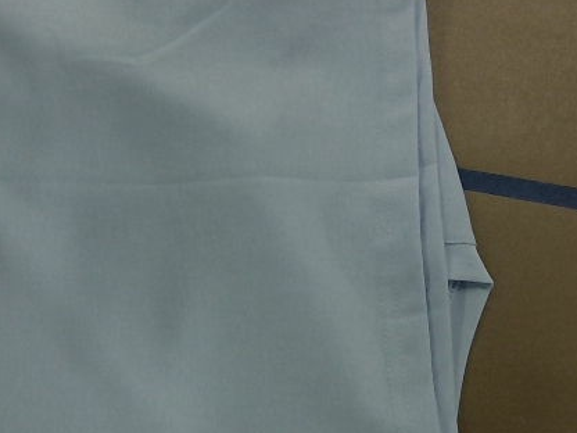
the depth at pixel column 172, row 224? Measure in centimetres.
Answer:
The depth is 29.7 cm.
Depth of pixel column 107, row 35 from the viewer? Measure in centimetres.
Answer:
It's 32.4 cm away.
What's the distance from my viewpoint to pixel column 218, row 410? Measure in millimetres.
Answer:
Around 276 mm.
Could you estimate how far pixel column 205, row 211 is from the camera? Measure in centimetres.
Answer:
Its depth is about 29.7 cm.
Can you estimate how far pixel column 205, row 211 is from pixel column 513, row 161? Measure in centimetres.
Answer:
The distance is about 14.4 cm.
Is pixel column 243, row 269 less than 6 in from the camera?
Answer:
no
